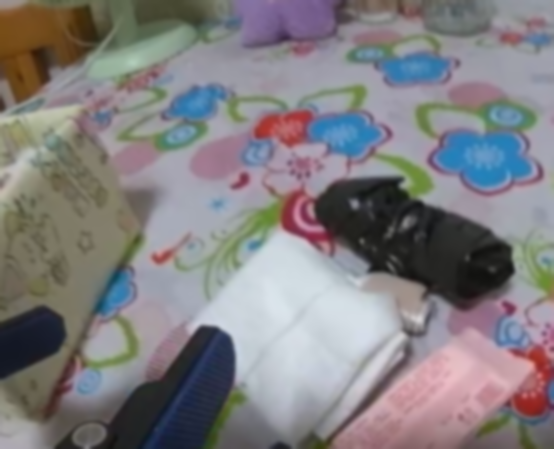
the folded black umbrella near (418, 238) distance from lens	24 cm.
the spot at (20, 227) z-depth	22 cm.
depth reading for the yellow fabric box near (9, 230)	21 cm.
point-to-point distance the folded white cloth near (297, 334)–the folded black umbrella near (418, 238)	8 cm.
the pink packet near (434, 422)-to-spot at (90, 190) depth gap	10 cm.
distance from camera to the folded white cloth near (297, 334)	20 cm.
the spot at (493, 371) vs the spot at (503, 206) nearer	The spot at (493, 371).
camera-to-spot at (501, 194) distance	29 cm.
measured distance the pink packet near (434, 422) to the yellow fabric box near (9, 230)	21 cm.
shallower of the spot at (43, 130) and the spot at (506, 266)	The spot at (506, 266).
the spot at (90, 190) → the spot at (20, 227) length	6 cm.
